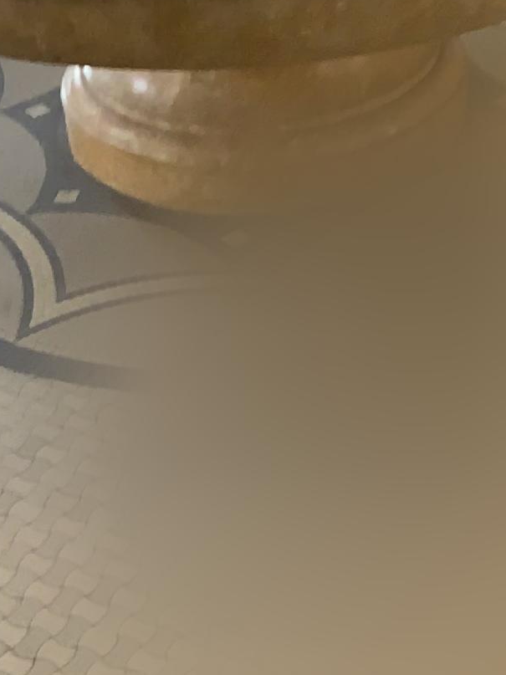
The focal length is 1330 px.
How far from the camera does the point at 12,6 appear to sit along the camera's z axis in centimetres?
191

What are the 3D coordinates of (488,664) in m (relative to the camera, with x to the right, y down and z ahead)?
(0.31, 0.42, 1.75)

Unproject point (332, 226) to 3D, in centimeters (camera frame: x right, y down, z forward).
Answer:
(16, -22, 260)

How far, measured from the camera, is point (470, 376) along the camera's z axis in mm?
2203

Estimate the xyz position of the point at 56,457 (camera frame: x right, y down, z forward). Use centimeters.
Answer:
(-31, 19, 212)

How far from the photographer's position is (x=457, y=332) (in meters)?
2.29

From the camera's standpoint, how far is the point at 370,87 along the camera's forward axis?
2.63 m

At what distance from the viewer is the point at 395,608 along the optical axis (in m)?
1.83

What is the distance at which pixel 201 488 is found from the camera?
6.71 feet

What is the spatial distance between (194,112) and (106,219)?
278mm

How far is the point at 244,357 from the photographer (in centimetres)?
229

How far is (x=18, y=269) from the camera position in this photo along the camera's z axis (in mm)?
2538

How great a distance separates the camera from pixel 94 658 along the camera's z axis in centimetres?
180
